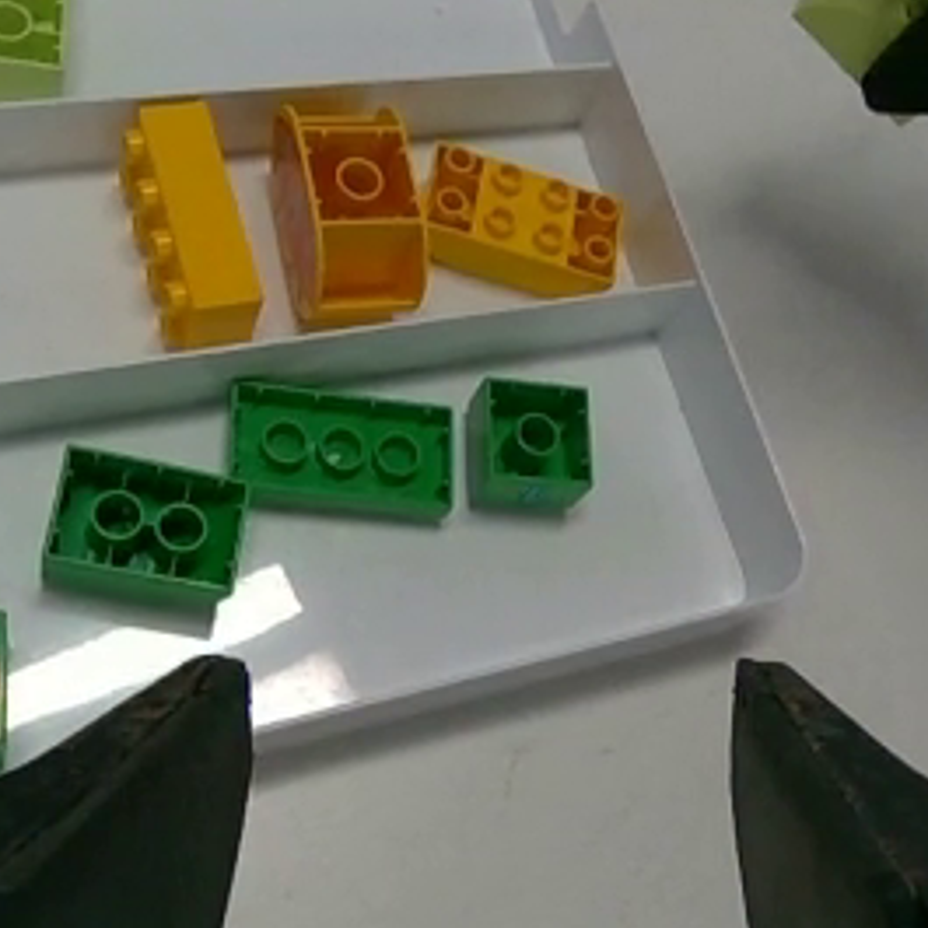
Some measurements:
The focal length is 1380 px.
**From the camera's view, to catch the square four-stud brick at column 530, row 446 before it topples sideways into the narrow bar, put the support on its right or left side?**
left

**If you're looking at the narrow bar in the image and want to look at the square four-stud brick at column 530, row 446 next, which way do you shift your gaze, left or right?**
right

